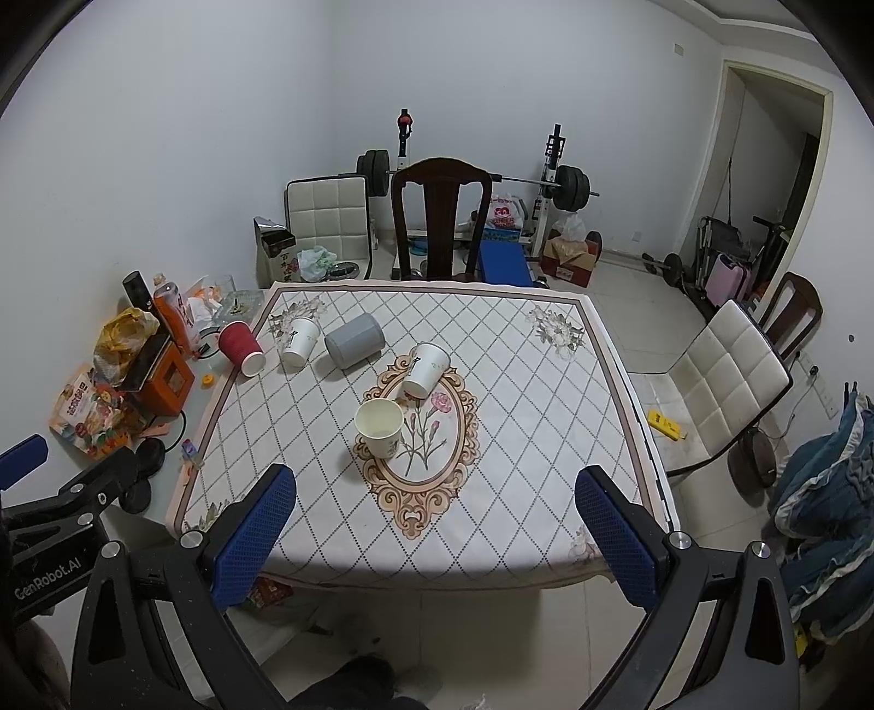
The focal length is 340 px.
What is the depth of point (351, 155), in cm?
201.0
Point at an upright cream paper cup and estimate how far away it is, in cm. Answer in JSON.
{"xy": [378, 427], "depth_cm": 50.7}
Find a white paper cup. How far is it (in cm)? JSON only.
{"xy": [426, 370], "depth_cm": 61.8}
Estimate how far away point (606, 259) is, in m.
2.609
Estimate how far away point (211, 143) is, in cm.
71.9
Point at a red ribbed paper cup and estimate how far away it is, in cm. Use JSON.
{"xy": [242, 347], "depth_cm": 62.7}
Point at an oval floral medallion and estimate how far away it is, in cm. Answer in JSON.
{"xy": [421, 443], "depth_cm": 58.0}
